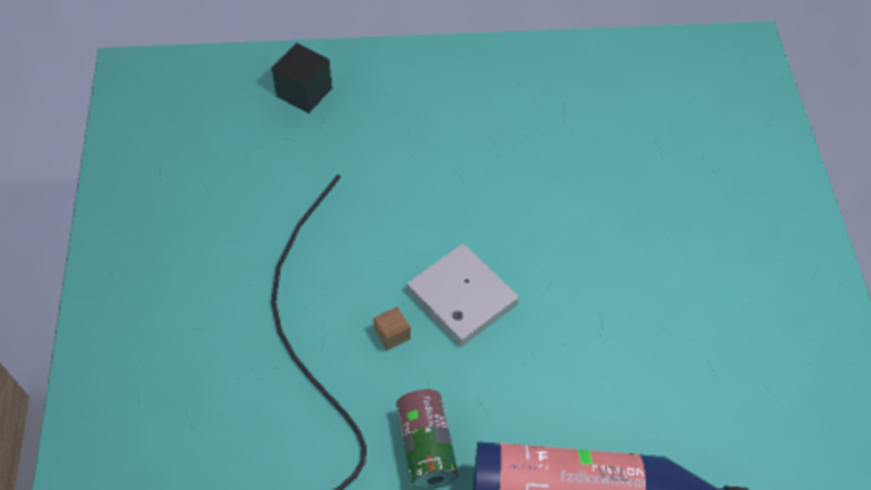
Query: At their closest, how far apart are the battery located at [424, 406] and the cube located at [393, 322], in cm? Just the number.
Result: 5
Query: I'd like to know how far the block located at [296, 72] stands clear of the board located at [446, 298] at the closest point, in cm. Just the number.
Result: 20
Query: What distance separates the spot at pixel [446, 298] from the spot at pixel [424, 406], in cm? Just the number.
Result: 10
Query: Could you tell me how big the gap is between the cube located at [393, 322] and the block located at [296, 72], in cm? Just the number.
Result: 22
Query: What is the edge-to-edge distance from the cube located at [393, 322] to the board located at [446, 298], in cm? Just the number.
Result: 2
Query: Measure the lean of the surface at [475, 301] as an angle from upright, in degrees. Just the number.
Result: 90
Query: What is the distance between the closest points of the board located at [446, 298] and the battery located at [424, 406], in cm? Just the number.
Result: 5
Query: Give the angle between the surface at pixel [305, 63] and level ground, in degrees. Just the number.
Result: 0
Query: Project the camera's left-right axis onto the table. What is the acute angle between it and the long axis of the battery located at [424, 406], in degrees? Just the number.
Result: 79
